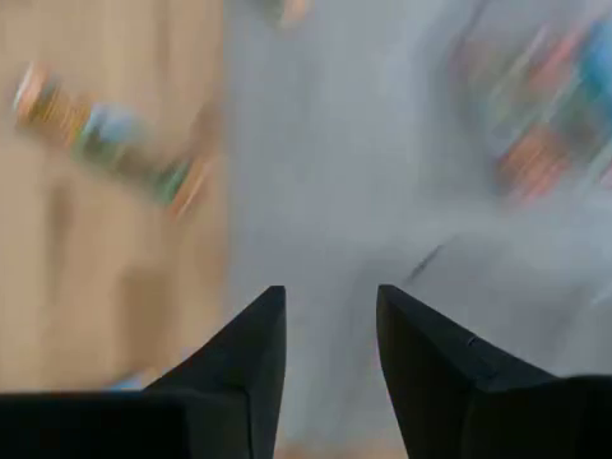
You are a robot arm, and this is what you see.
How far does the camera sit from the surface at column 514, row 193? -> Looks like 34.0 centimeters.
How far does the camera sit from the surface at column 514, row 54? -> Looks like 34.0 centimeters.
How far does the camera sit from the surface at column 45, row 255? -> Looks like 28.2 centimeters.
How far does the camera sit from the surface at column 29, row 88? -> Looks like 27.8 centimeters.
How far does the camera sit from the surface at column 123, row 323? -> Looks like 29.1 centimeters.
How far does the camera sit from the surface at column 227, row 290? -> Looks like 30.3 centimeters.
